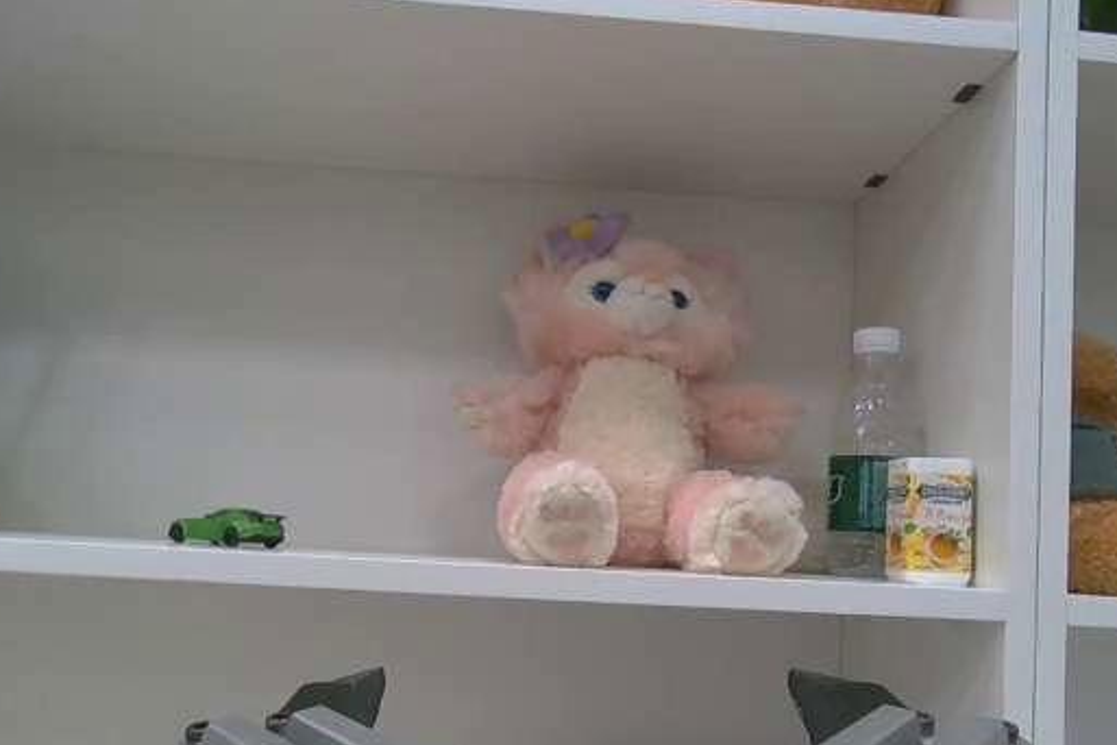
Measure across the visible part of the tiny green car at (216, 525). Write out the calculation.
Actual size ~ 7.4 cm
Endpoints: (173, 524), (284, 529)
Apparent size = sqrt((284 - 173)**2 + (529 - 524)**2) = 111 px
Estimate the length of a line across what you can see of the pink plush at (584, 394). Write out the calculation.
Actual size ~ 23.3 cm
Endpoints: (458, 394), (780, 394)
Apparent size = 780 - 458 = 322 px
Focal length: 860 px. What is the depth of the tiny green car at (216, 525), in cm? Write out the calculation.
Distance = focal length * actual size / apparent size = 860 * 7.4 / 111 = 57.3 cm
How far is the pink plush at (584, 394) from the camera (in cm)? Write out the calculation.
Distance = focal length * actual size / apparent size = 860 * 23.3 / 322 = 62.2 cm
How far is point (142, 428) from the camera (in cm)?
70.7
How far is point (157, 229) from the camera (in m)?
0.71
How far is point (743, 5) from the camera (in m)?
0.51
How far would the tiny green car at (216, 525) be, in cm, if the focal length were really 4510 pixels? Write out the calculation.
Distance = focal length * actual size / apparent size = 4510 * 7.4 / 111 = 300.7 cm
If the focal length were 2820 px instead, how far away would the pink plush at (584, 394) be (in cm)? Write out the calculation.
Distance = focal length * actual size / apparent size = 2820 * 23.3 / 322 = 204.1 cm
